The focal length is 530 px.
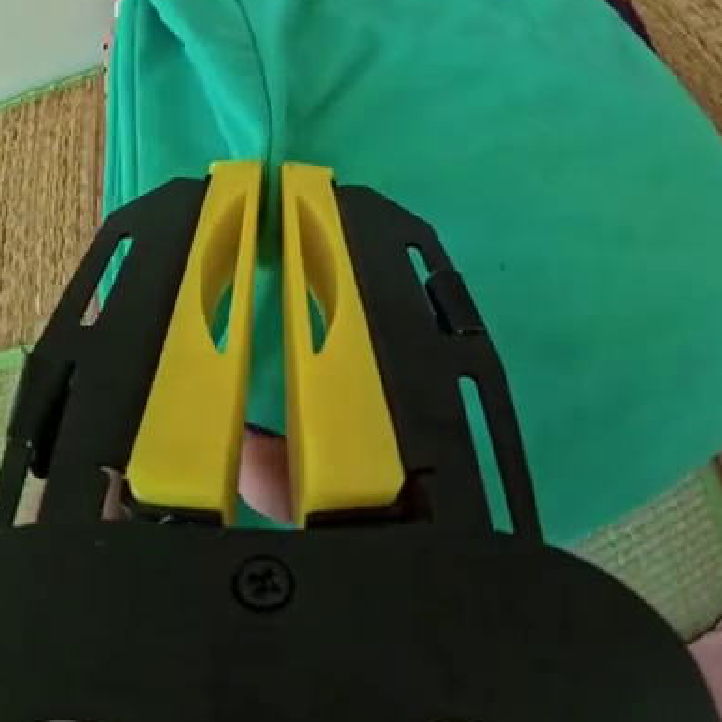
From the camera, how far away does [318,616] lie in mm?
53

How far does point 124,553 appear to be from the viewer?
5.3 cm

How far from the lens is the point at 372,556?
58 mm

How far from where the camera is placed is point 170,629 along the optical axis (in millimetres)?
49
